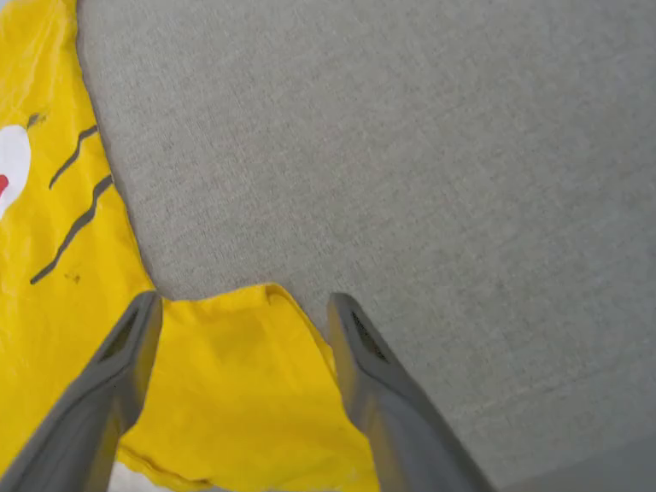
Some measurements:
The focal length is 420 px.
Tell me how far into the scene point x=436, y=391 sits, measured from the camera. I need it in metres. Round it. About 0.18 metres.
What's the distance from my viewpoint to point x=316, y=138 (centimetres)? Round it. About 20 centimetres.
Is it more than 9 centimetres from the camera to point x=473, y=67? Yes.
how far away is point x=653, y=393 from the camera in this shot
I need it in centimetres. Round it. About 18 centimetres.
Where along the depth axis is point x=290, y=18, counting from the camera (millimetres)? About 227 millimetres.
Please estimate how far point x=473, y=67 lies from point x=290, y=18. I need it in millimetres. About 98 millimetres.
